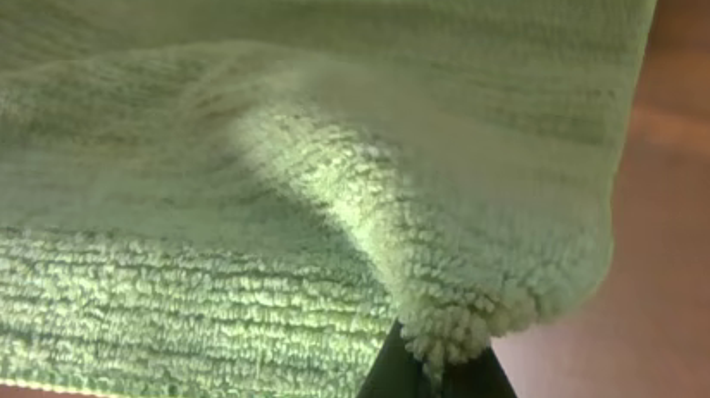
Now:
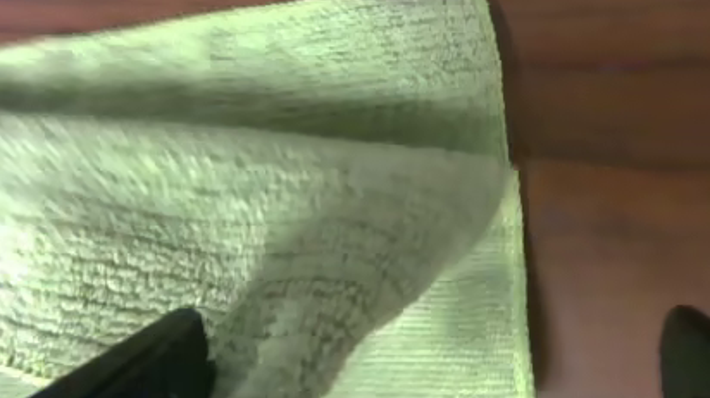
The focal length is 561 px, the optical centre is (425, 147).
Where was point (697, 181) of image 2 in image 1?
out of view
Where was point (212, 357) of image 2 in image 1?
on the gripper
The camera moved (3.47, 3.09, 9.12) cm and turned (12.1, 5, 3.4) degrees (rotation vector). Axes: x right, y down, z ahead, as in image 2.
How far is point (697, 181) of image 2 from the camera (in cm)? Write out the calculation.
In image 1: out of view, so can't triangulate
Depth by eye ≈ 15.5 cm
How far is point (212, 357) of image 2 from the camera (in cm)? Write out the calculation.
In image 1: it moves with the camera, so can't triangulate
Depth by eye ≈ 10.4 cm
